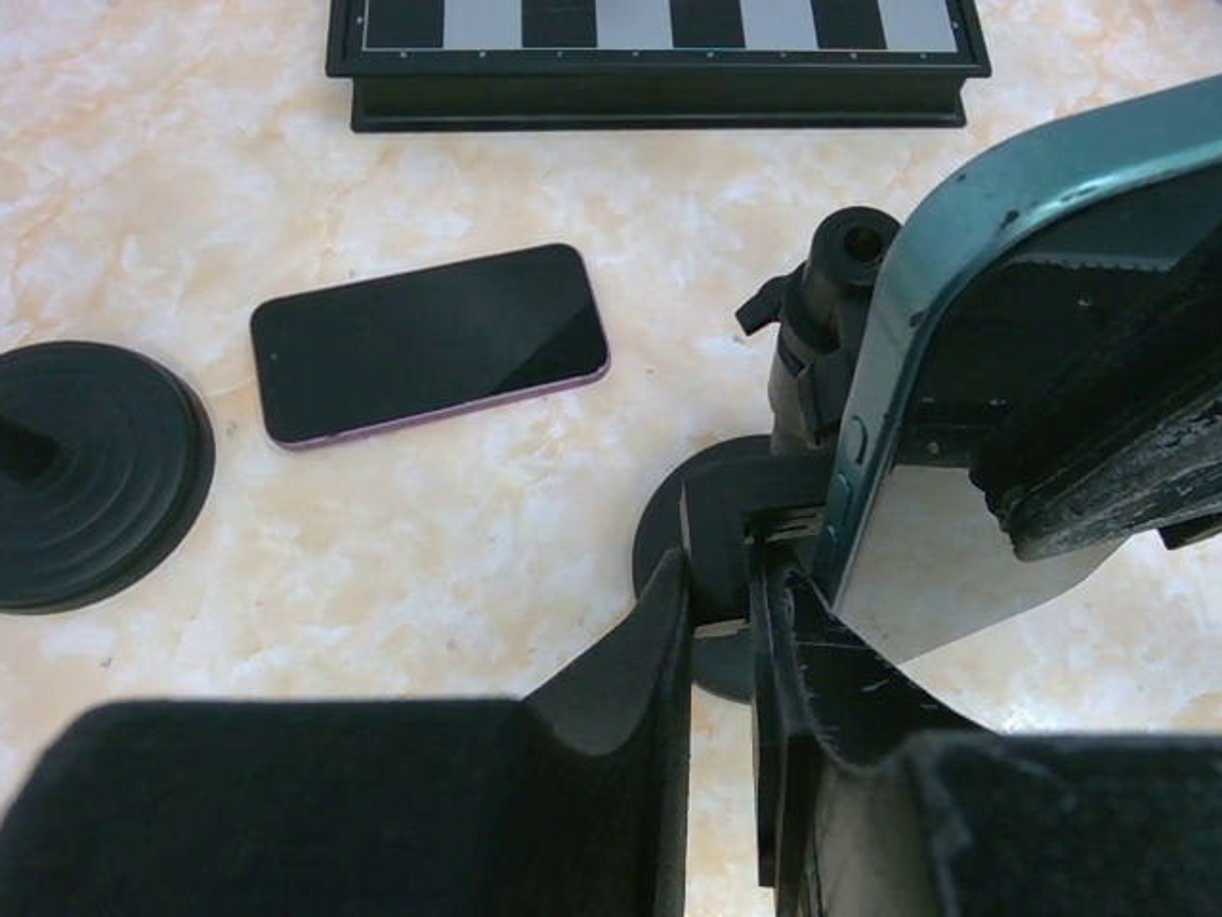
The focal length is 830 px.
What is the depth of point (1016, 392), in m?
0.099
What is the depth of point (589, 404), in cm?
36.9
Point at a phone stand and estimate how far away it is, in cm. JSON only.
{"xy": [65, 449], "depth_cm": 32.1}
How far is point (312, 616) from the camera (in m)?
0.327
